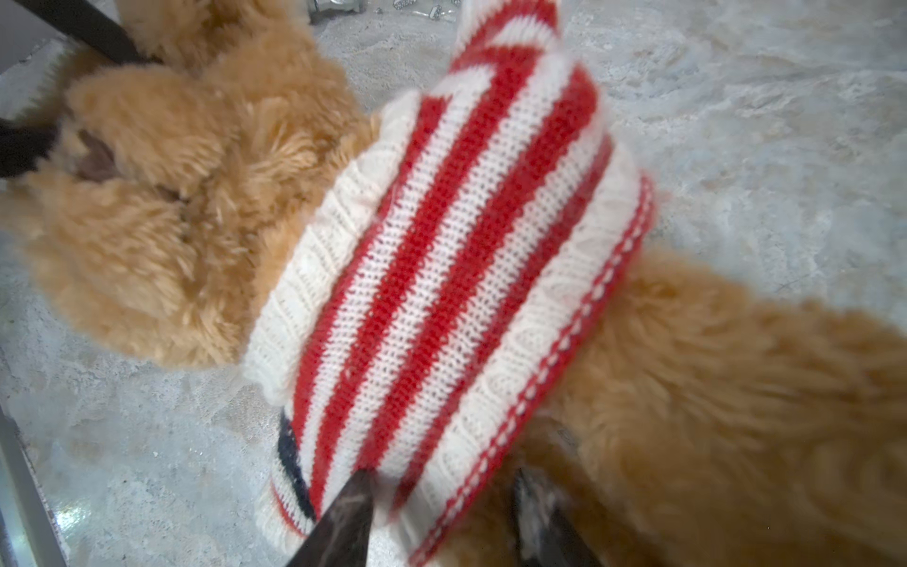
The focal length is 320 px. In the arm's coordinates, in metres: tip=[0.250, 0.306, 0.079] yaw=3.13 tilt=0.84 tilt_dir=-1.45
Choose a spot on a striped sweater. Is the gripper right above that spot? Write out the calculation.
Striped sweater: pixel (474, 233)
Where the gripper would land: (433, 488)
Offset right in the picture ≈ 0.016 m
Offset up in the picture ≈ 0.057 m
Picture right, in the arm's axes = (cos(yaw), sin(yaw)) = (cos(3.13), sin(3.13)) = (-1.000, 0.012)
Picture up, in the arm's axes = (-sin(yaw), cos(yaw)) = (-0.012, -1.000)
Move = offset right × picture right + offset up × picture up = 0.016 × (-1.000, 0.012) + 0.057 × (-0.012, -1.000) = (-0.017, -0.057) m
Goal = tip + move = (0.250, 0.306) + (-0.017, -0.057) = (0.233, 0.249) m
Length of the move = √((-0.017)² + (-0.057)²) = 0.059 m
Lined up (within 0.02 m)? 0.059 ≥ 0.02, so no
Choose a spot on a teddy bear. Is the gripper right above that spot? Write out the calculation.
Teddy bear: pixel (187, 249)
Where the gripper would land: (433, 488)
Offset right in the picture ≈ -0.070 m
Offset up in the picture ≈ 0.063 m
Picture right, in the arm's axes = (cos(yaw), sin(yaw)) = (cos(3.13), sin(3.13)) = (-1.000, 0.012)
Picture up, in the arm's axes = (-sin(yaw), cos(yaw)) = (-0.012, -1.000)
Move = offset right × picture right + offset up × picture up = -0.070 × (-1.000, 0.012) + 0.063 × (-0.012, -1.000) = (0.069, -0.064) m
Goal = tip + move = (0.250, 0.306) + (0.069, -0.064) = (0.319, 0.242) m
Length of the move = √(0.069² + (-0.064)²) = 0.094 m
Lined up (within 0.02 m)? 0.094 ≥ 0.02, so no
